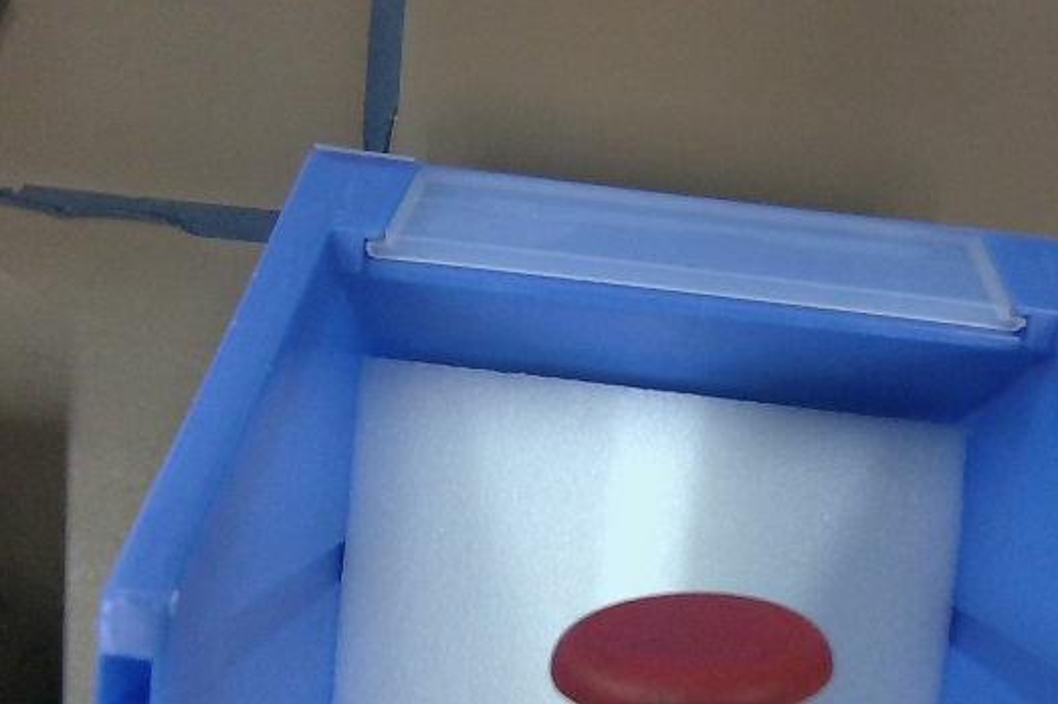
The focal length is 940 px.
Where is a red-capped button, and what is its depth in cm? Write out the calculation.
Pixel: (691, 672)
Edge pixels: (552, 672), (830, 672)
Span in the image = 830 - 552 = 278 px
Real span ~ 4.4 cm
Depth = focal length * real span / span in the image = 940 * 4.4 / 278 = 14.9 cm
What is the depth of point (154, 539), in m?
0.164
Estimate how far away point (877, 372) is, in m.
0.244
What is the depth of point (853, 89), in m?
0.286
